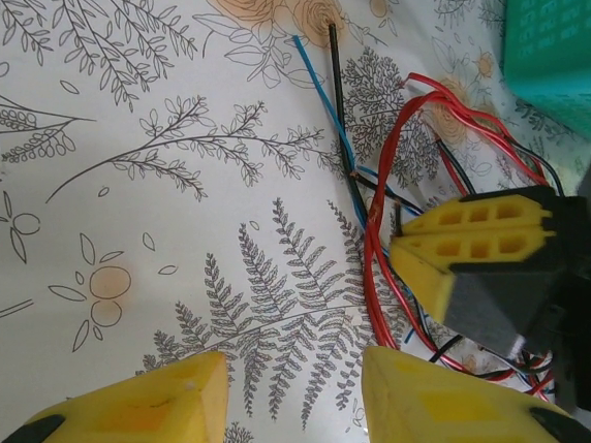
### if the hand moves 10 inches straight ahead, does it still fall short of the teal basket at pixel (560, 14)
No.

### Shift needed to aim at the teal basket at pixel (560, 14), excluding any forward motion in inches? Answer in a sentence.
That's 6.3 inches right and 3.1 inches up.

